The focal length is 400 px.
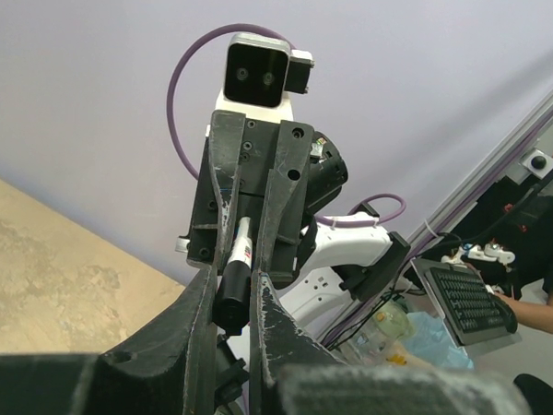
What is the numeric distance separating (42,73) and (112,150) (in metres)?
0.189

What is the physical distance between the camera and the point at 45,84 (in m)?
0.734

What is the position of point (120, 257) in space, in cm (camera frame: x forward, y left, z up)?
(82.9, 33.5, -10.8)

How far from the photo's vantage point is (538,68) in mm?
681

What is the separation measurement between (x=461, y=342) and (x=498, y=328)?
0.661ft

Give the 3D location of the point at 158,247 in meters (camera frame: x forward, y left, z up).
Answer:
(0.869, 0.263, -0.089)

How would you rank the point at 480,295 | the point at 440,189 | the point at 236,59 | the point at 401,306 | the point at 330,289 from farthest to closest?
the point at 401,306 > the point at 480,295 > the point at 440,189 > the point at 330,289 > the point at 236,59

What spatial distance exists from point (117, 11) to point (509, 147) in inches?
28.39

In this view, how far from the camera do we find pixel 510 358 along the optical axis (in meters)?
1.876

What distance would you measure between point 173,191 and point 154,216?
0.075 metres

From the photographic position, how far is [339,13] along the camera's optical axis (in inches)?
26.16

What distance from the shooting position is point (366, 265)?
0.549 metres

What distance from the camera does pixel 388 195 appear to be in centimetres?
78.1

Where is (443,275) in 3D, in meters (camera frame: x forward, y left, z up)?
(0.769, -0.318, -0.130)

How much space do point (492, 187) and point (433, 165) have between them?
115 millimetres

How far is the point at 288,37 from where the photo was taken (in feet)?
2.231

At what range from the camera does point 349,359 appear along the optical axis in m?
1.030

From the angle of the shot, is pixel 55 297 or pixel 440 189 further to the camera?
pixel 440 189

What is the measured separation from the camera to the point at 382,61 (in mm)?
691

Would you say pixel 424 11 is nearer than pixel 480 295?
Yes

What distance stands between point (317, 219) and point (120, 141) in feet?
1.603

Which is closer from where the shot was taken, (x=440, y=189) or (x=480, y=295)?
(x=440, y=189)

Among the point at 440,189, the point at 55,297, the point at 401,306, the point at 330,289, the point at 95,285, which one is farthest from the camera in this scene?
the point at 401,306
